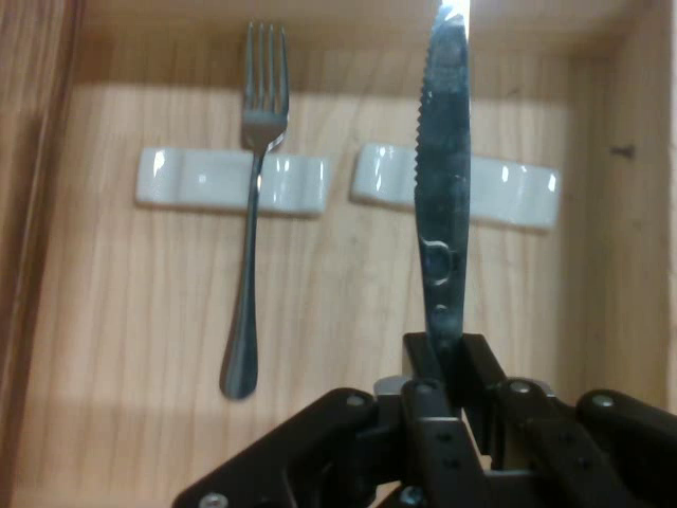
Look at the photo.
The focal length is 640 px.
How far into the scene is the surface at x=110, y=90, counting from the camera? 41.0 cm.
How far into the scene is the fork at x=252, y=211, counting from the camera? 38.1 cm.
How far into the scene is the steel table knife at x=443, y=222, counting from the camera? 17.6 cm.
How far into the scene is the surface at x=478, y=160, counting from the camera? 37.4 cm.
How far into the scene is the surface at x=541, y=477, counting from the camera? 10.9 cm.
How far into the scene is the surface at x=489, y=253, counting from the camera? 37.0 cm.
